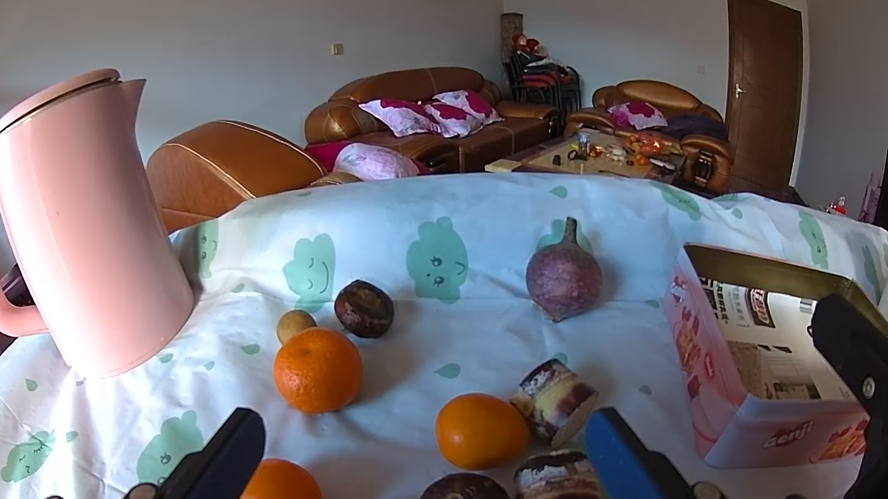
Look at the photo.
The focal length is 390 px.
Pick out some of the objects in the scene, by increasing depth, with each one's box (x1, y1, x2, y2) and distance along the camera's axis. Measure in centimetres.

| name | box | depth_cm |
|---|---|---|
| orange fruit | [435, 393, 530, 470] | 15.3 |
| sugarcane piece | [510, 359, 599, 448] | 15.5 |
| orange fruit | [273, 327, 363, 414] | 18.0 |
| purple round radish | [526, 217, 603, 322] | 22.1 |
| brown leather sofa | [147, 121, 356, 232] | 97.6 |
| pink floral pillow | [334, 142, 419, 181] | 124.0 |
| pink floral pillow | [360, 99, 442, 137] | 216.5 |
| brown leather sofa | [565, 80, 733, 194] | 238.7 |
| pink floral pillow | [424, 102, 484, 138] | 242.6 |
| pink floral pillow | [607, 102, 667, 130] | 273.2 |
| pink floral pillow | [433, 90, 502, 124] | 275.1 |
| brown leather sofa | [305, 67, 558, 173] | 278.0 |

